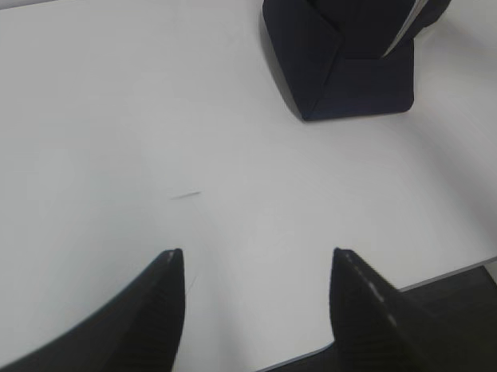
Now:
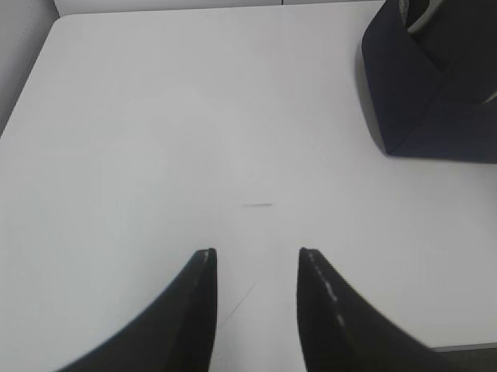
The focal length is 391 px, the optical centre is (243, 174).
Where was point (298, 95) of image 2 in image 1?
[209, 74]
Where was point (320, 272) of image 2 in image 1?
on the gripper
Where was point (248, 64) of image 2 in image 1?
[151, 47]
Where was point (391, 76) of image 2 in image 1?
[294, 43]
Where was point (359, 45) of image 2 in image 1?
[260, 13]
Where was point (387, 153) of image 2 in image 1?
[303, 119]
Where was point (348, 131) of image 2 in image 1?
[263, 104]
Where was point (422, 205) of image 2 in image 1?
[342, 165]
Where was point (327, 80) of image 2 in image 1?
[235, 53]
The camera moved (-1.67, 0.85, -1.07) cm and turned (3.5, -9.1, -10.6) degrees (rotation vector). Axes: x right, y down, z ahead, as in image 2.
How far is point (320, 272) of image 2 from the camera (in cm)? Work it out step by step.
In image 1: it moves with the camera, so can't triangulate
Depth: about 10.0 cm
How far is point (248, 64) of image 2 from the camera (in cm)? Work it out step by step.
In image 1: (151, 47)
Lens distortion: small
Corrected for the turn = (151, 47) rotated by (-3.5, 9.1, 10.6) degrees = (237, 67)
Shift in x = 237 - 248 = -11 px
Pixels from centre = 237 - 243 = -6 px
Depth = (focal length * move right - pixels from centre * move ahead) / shift = (391 * (-1.67) - (-6) * (-1.07)) / (-11) = (-652.97 - 6.42) / (-11) = -659.39 / (-11) = 59.9 cm
